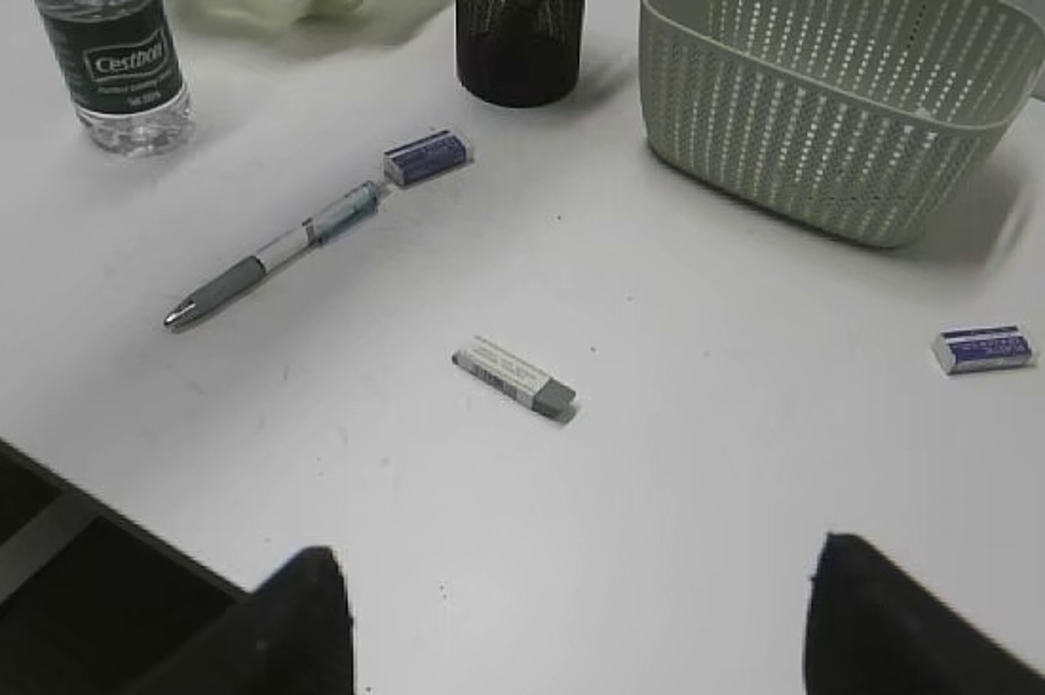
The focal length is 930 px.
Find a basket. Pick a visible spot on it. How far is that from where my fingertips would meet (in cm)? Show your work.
Where the fingertips would meet: pixel (585, 616), depth ~ 12.1 cm
Basket: pixel (842, 114), depth ~ 45.7 cm
Forward = object depth - fingertip depth = 45.7 - 12.1 = 33.6 cm
Right of the fingertips ~ 12.2 cm
Down from the fingertips ~ -17.5 cm
Straight-line distance = sqrt(forward**2 + right**2 + down**2) = sqrt(33.6**2 + 12.2**2 + (-17.5)**2) = 39.8 cm
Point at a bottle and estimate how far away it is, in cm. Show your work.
Pixel: (116, 52)
Edge pixels: (70, 85), (176, 55)
Apparent size = sqrt((176 - 70)**2 + (85 - 55)**2) = 110 px
True size ~ 5.5 cm
Distance = focal length * true size / apparent size = 930 * 5.5 / 110 = 46.5 cm
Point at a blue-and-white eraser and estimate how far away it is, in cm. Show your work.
Pixel: (1002, 346)
Edge pixels: (936, 354), (1032, 344)
Apparent size = sqrt((1032 - 936)**2 + (354 - 344)**2) = 97 px
True size ~ 4.8 cm
Distance = focal length * true size / apparent size = 930 * 4.8 / 97 = 46.0 cm
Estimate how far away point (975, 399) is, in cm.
45.6
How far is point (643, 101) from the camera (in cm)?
52.7
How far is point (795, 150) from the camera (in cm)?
48.5
